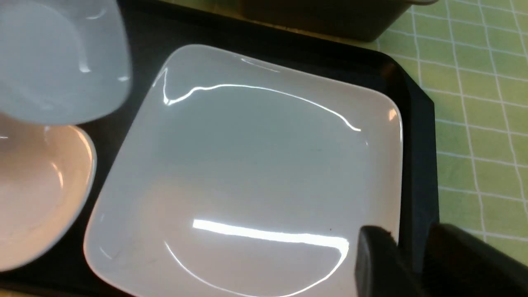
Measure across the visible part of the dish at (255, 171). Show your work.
True size: about 24.7 cm
Opposite edges: (117, 156), (398, 231)
Size in pixels = sqrt((398 - 117)^2 + (231 - 156)^2) = 291 px
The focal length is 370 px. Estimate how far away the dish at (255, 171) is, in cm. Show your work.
Depth = focal length * true size / size in pixels = 370 * 24.7 / 291 = 31.4 cm
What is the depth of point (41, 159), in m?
0.315
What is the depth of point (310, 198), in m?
0.334
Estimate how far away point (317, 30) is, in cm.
42.5
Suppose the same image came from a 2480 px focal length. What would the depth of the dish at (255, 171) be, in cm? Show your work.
Depth = focal length * true size / size in pixels = 2480 * 24.7 / 291 = 210.5 cm
